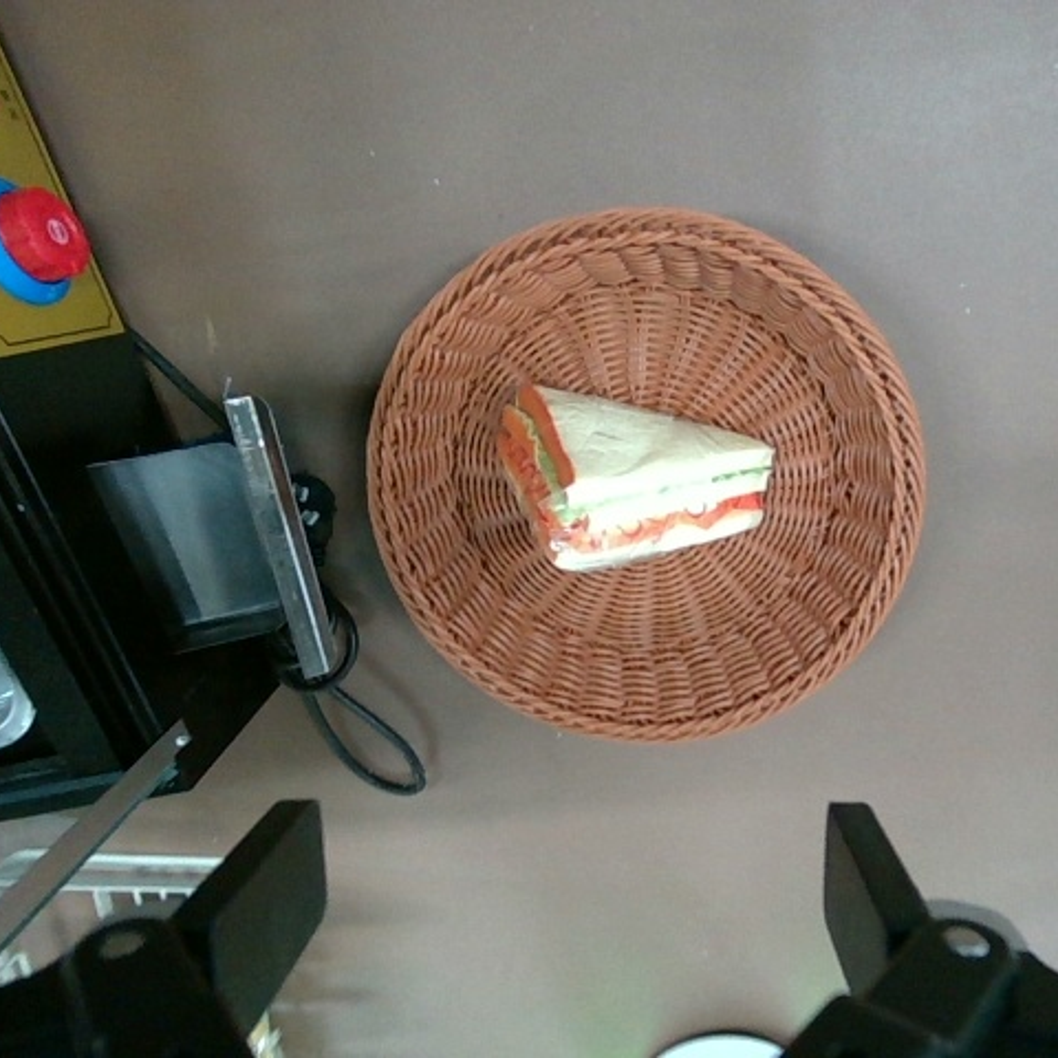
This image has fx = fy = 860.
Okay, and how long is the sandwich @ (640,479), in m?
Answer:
0.143
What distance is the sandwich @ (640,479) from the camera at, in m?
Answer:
0.389
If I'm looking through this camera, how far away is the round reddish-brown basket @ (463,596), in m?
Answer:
0.502
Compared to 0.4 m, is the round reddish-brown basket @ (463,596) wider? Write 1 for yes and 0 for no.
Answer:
0
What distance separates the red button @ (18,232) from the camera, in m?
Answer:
0.384
